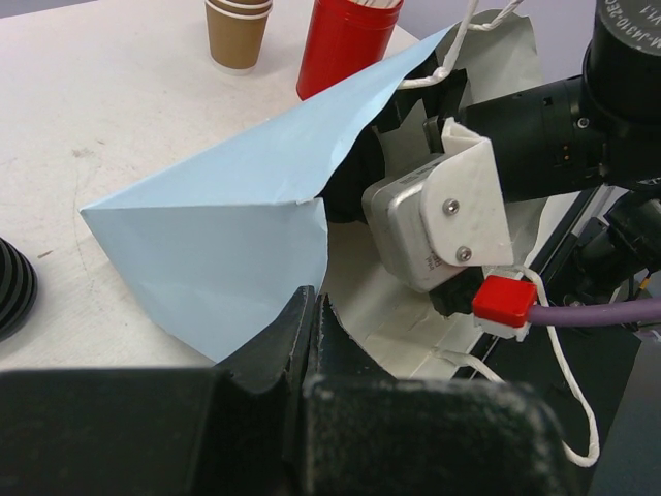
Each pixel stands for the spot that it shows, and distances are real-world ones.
**Now find how far the spot at (371, 374) is from the spot at (93, 329).**
337mm

**Depth of the spot at (85, 94) from the viewer?**
479mm

**Now determine: the spot at (343, 363) or the spot at (626, 117), which is farther from the camera?**
The spot at (626, 117)

**Next: the spot at (208, 410) or the spot at (93, 329), which is closer to the camera?**
The spot at (208, 410)

**Give me the depth of the spot at (371, 374).**
75mm

**Kindly provide the distance between the spot at (208, 410) and the spot at (343, 363).**
50mm

